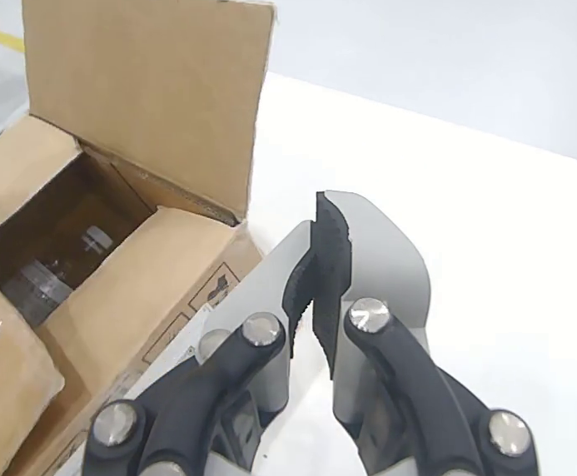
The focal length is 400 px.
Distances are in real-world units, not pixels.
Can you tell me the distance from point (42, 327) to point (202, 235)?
13.7cm

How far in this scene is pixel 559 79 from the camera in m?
1.24

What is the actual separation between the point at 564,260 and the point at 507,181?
0.334 ft

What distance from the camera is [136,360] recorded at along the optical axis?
0.23 metres

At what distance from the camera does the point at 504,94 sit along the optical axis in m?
1.27

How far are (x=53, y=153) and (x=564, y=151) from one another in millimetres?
1252

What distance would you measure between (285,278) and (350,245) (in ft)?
0.06

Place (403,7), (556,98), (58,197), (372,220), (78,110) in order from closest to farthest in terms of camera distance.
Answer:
(372,220)
(78,110)
(58,197)
(556,98)
(403,7)

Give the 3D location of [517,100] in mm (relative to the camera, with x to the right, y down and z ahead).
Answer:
(753, -457, 1238)

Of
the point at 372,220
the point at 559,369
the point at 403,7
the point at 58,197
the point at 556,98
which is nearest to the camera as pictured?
the point at 372,220

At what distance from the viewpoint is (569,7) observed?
4.698ft

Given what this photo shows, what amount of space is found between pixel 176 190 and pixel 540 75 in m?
1.47

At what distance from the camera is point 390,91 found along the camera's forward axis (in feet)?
4.67

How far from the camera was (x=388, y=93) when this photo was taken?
142.4 cm

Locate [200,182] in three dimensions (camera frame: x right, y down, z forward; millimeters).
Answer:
(-58, -36, 265)

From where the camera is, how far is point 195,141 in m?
0.26

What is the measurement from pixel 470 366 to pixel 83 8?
406 millimetres

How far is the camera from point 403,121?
0.49 metres

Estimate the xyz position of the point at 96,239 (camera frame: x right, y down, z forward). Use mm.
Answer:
(-210, 1, 451)

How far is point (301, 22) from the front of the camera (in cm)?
185.4

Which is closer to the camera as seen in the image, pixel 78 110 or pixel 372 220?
pixel 372 220

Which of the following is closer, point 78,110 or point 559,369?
point 559,369

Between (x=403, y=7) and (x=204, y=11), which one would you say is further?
(x=403, y=7)
